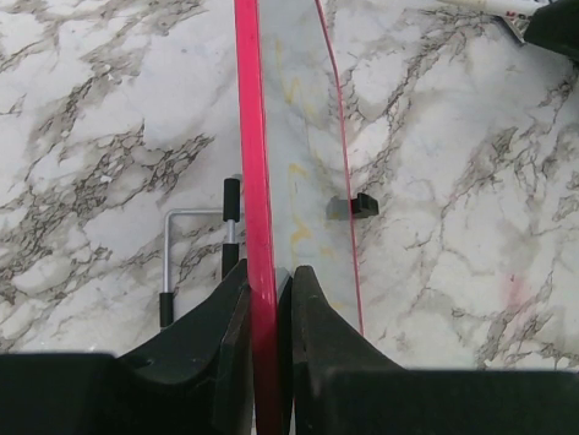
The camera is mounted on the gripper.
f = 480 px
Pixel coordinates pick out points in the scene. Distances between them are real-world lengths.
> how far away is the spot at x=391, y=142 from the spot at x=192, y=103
about 182mm
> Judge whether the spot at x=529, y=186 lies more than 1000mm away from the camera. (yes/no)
no
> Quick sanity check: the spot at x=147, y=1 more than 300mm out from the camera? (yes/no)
yes
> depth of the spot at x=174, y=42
about 412mm
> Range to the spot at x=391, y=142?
about 445mm
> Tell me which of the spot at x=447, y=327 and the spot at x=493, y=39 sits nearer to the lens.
the spot at x=447, y=327
